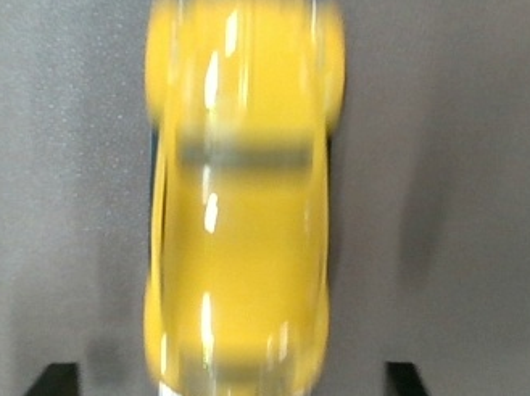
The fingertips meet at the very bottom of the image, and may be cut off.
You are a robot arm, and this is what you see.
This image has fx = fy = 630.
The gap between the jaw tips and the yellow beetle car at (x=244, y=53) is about 9.0 cm.
